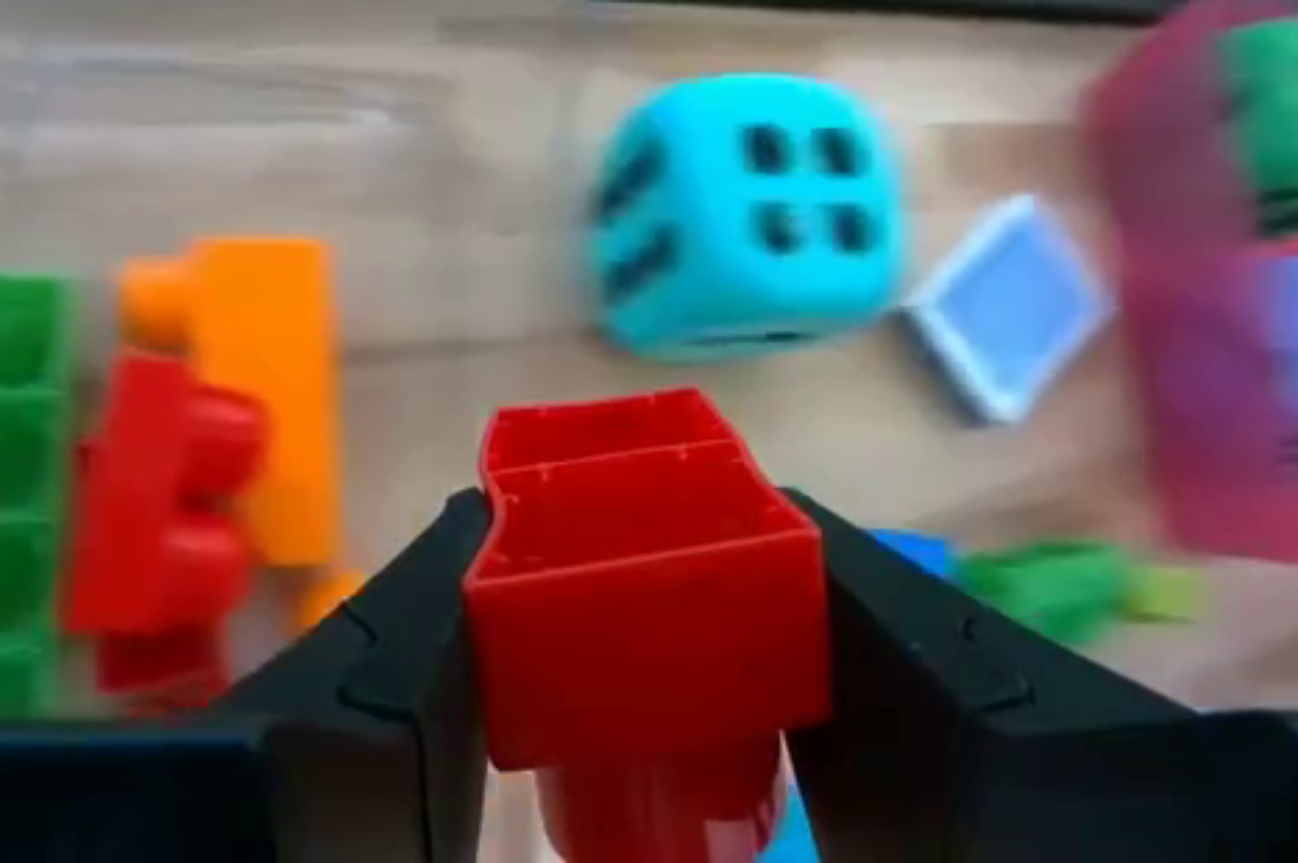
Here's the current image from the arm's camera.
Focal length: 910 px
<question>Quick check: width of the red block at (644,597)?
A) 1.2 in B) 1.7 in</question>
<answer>A)</answer>
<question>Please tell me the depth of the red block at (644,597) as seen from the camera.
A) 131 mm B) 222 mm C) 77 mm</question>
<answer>C)</answer>
